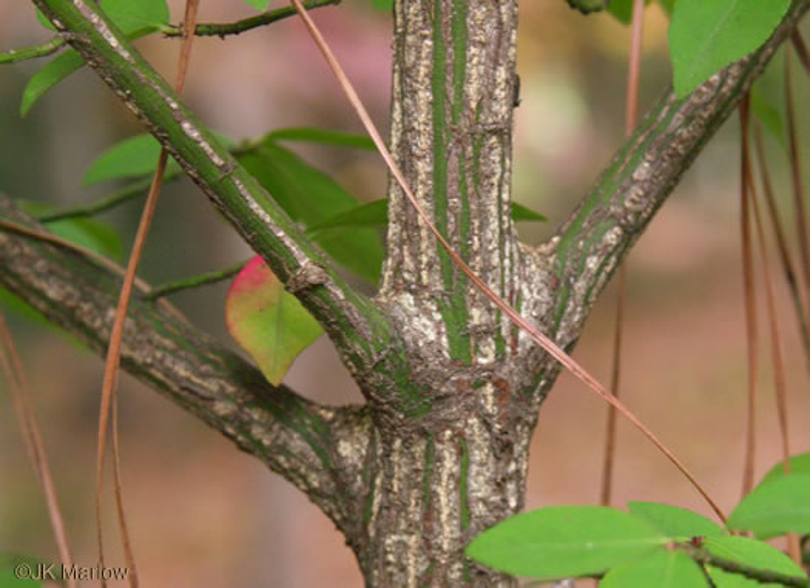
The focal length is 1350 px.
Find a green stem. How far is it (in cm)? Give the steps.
Position in the image: (196, 281)
Edges: (147, 295), (244, 266)
Span in pixels = √((244 − 147)² + (295 − 266)²) = 101 px
Real span ≈ 2.5 cm
Distance = focal length × real span / span in pixels = 1350 × 2.5 / 101 = 33.4 cm
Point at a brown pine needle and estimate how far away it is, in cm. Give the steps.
Position in the image: (749, 310)
Edges: (745, 94), (749, 490)
Span in pixels = √((749 − 745)² + (490 − 94)²) = 396 px
Real span ≈ 10.4 cm
Distance = focal length × real span / span in pixels = 1350 × 10.4 / 396 = 35.5 cm
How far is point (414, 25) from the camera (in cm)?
28.7
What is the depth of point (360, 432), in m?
0.309
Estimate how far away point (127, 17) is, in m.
0.281
